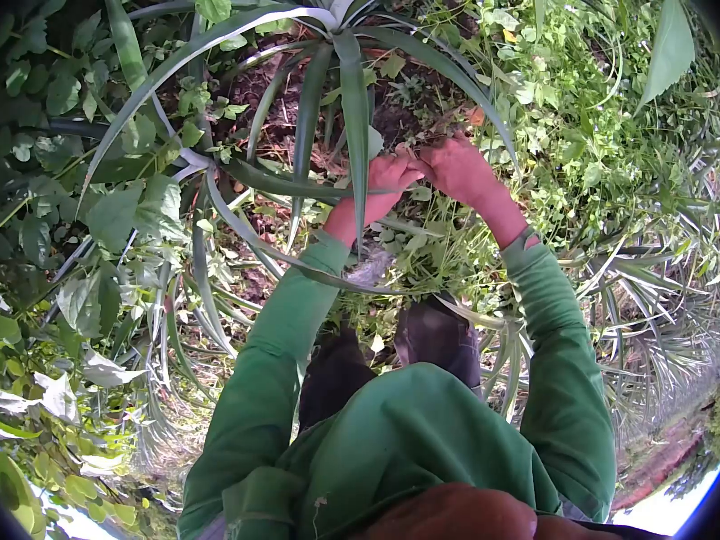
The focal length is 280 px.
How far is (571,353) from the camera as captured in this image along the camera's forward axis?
242 mm

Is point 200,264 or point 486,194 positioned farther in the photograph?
point 200,264

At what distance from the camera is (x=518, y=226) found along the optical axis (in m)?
0.33

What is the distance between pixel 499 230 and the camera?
0.34 m

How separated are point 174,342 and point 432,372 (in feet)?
2.68

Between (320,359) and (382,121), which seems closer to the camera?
(382,121)

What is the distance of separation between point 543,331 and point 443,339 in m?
0.30

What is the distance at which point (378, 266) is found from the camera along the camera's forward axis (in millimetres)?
825

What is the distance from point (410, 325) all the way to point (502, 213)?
19.52 inches

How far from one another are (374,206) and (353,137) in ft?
0.43

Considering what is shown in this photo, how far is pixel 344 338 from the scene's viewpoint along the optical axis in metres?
0.88

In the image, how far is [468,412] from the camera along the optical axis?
209mm

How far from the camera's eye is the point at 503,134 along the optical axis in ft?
1.26

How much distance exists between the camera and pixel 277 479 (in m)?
0.16

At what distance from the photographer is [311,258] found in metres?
0.37

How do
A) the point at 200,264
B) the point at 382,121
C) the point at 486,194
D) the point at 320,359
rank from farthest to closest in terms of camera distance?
the point at 320,359 → the point at 382,121 → the point at 200,264 → the point at 486,194

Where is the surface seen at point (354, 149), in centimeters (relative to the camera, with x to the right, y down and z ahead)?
(-0.6, -13.8, 29.5)

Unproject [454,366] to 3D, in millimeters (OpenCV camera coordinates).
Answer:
(199, 203, 529)

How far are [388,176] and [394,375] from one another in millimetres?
269

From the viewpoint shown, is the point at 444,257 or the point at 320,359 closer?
the point at 444,257

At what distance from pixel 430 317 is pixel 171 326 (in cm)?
78.3

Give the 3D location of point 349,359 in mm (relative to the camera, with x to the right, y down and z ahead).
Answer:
(-32, 293, 874)

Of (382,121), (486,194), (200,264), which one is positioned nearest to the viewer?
(486,194)
